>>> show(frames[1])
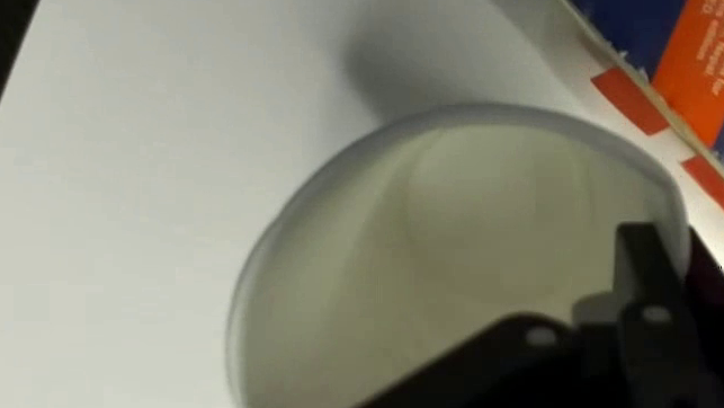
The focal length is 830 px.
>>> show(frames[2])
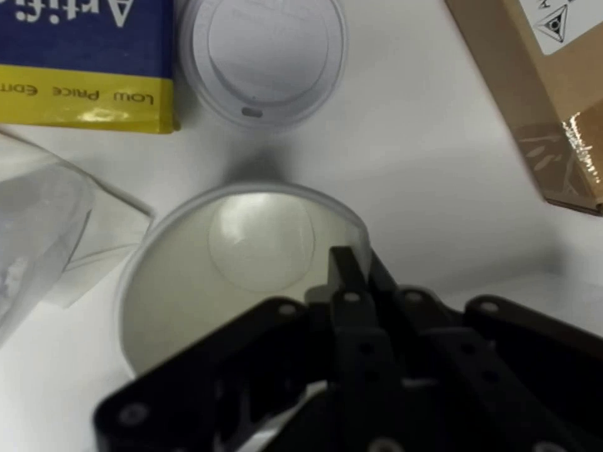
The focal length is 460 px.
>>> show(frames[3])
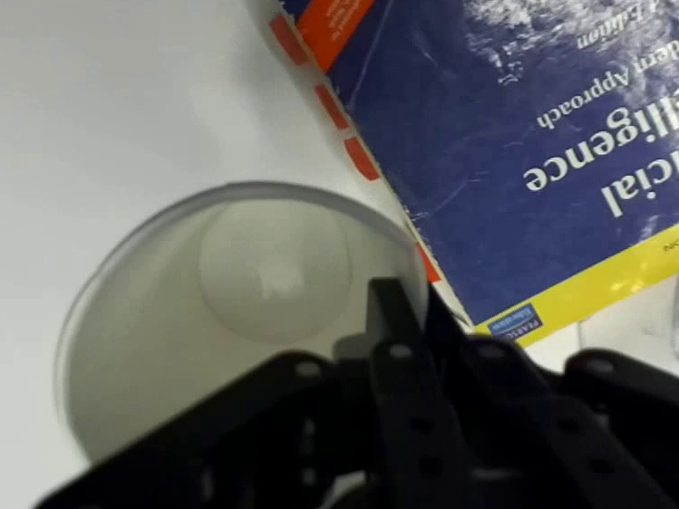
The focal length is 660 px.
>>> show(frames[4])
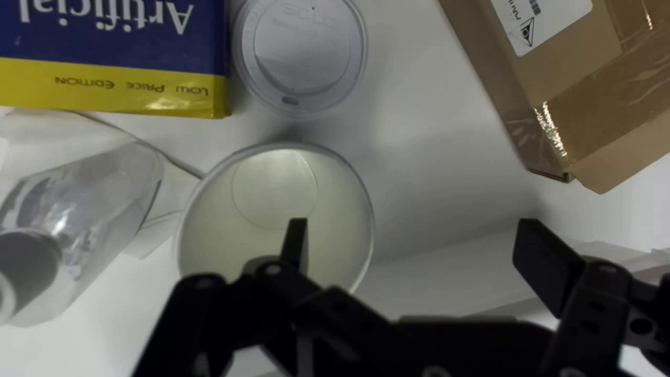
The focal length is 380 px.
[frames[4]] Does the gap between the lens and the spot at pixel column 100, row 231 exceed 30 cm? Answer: Nope
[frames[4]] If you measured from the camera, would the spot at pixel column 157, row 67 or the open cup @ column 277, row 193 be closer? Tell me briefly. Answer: The closer one is the spot at pixel column 157, row 67.
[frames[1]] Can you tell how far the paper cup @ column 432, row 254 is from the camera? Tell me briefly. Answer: Depth: 25.0 cm.
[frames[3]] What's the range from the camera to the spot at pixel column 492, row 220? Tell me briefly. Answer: Somewhere near 34.0 cm.
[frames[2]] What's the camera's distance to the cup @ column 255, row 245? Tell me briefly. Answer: Its depth is about 25.6 cm.
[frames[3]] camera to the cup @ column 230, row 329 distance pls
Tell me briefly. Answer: That's 24.1 cm.
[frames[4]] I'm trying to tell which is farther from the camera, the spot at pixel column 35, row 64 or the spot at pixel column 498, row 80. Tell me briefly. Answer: That's the spot at pixel column 498, row 80.
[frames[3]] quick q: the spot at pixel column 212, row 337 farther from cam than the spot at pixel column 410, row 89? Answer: Nope
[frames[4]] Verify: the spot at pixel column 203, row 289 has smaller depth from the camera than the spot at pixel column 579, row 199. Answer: Yep
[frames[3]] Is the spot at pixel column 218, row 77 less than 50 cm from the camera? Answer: Yep
